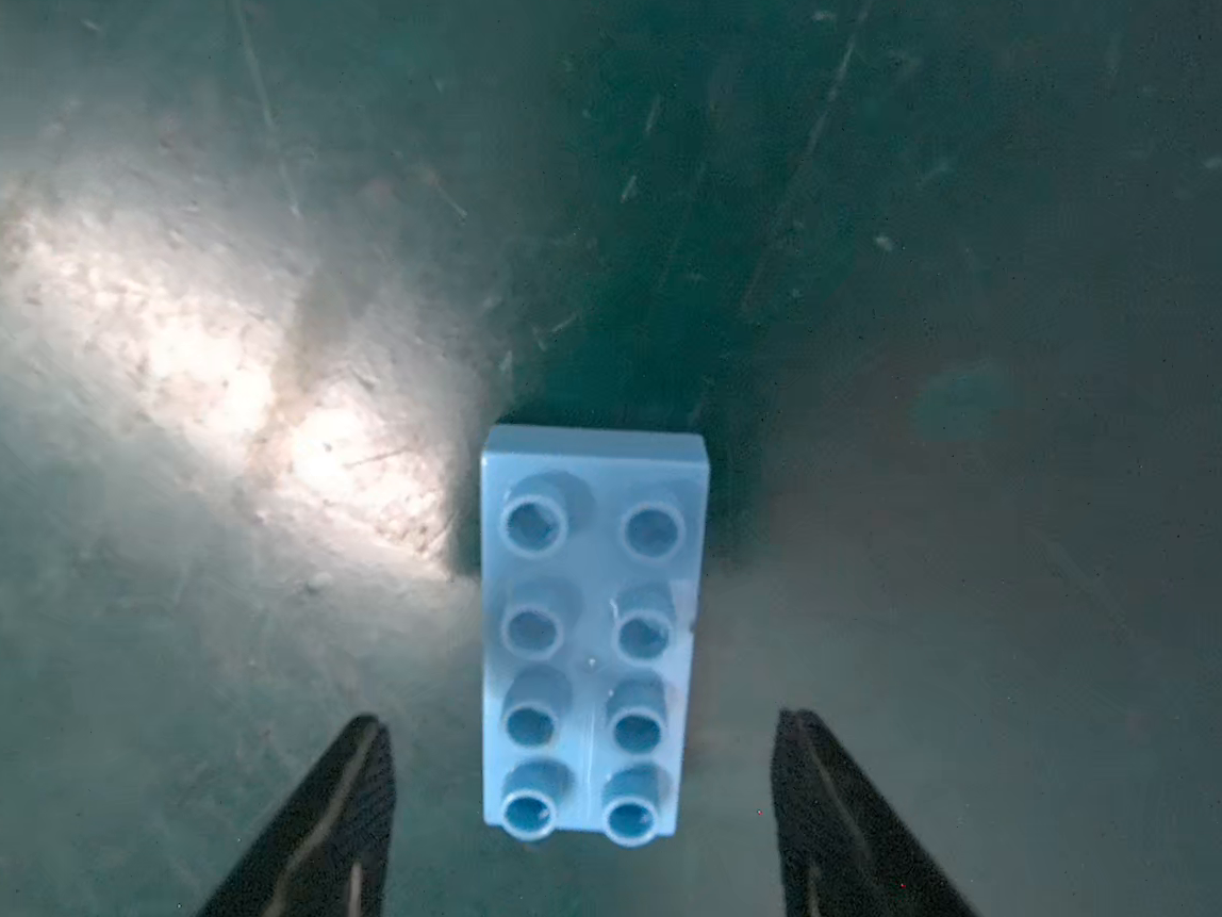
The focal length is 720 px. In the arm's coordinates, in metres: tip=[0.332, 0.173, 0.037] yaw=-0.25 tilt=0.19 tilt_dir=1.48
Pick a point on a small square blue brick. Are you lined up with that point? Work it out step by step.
Small square blue brick: pixel (594, 501)
Where the gripper would land: (559, 688)
Offset right in the image ~ 0.005 m
Offset up in the image ~ 0.028 m
Image right, in the arm's axes = (cos(yaw), sin(yaw)) = (cos(-0.25), sin(-0.25)) = (0.969, -0.247)
Image up, in the arm's axes = (-sin(yaw), cos(yaw)) = (0.247, 0.969)
Move = offset right * image right + offset up * image up = 0.005 * (0.969, -0.247) + 0.028 * (0.247, 0.969) = (0.012, 0.026) m
Target = tip + move = (0.332, 0.173) + (0.012, 0.026) = (0.344, 0.199) m
Distance to move = sqrt(0.012**2 + 0.026**2) = 0.029 m
Lined up (within 0.02 m)? 0.029 >= 0.02, so no
